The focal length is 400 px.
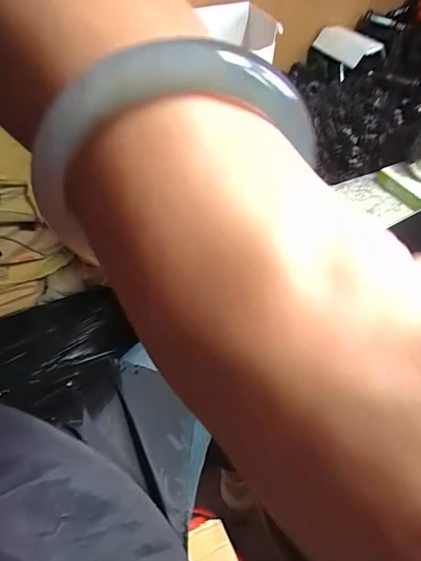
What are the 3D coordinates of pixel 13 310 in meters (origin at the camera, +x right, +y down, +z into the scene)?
(-0.662, 0.100, 1.346)

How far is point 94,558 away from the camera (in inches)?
9.87

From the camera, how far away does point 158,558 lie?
275mm

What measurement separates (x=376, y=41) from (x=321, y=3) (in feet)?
0.302

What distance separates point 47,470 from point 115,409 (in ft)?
0.732

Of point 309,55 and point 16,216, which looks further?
point 16,216

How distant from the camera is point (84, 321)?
4.009ft

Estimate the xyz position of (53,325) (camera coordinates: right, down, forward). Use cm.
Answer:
(-47.1, 13.5, 120.3)

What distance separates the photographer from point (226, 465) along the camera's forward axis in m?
0.794

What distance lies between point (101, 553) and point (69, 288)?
1180mm

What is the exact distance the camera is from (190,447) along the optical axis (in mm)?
417

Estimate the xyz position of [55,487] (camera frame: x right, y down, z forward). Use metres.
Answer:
(-0.088, 0.118, 0.229)

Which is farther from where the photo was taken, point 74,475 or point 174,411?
point 174,411

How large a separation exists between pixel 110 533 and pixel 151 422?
177 mm

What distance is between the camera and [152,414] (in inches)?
17.40

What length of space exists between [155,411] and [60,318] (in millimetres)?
912

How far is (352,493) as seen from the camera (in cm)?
6.0

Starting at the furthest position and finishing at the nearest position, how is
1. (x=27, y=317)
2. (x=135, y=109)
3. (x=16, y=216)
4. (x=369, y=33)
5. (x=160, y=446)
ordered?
(x=27, y=317)
(x=16, y=216)
(x=369, y=33)
(x=160, y=446)
(x=135, y=109)

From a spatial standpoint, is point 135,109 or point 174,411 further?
point 174,411

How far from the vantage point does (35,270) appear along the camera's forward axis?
129.3cm

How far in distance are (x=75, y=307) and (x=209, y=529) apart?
0.905 m

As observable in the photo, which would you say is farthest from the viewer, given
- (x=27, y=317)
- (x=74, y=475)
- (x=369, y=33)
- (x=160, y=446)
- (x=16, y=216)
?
(x=27, y=317)

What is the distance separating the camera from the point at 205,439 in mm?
501
